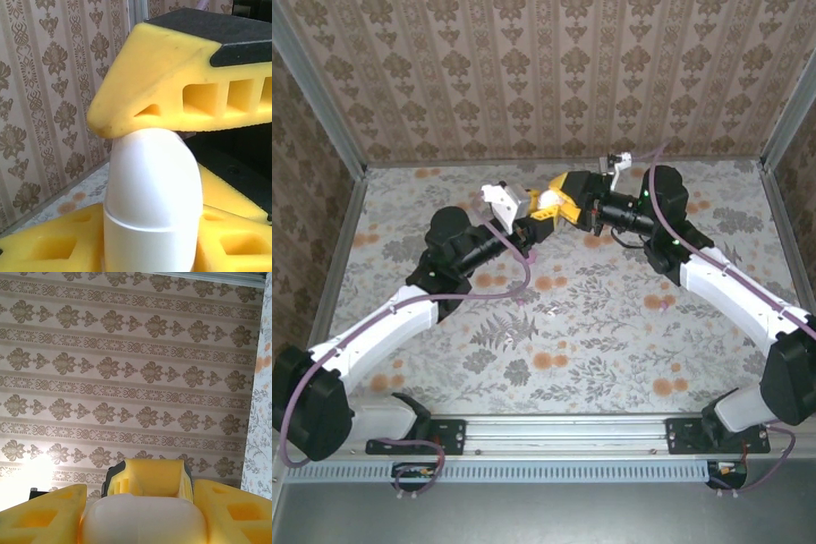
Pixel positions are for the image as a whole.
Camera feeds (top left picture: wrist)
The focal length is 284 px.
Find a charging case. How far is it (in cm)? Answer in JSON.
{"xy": [152, 206], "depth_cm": 5.3}
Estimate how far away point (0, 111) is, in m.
0.53
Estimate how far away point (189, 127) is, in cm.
7.7
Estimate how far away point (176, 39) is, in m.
0.07
